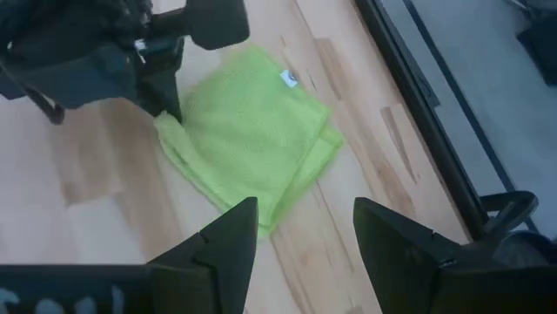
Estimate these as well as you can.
For a two-finger grasp, how wide is the lime towel @ (252, 146)?
About 16.1 centimeters across.
If I'm looking through this camera, how far away is the small white tag @ (287, 75)?
I'd estimate 34.2 centimeters.
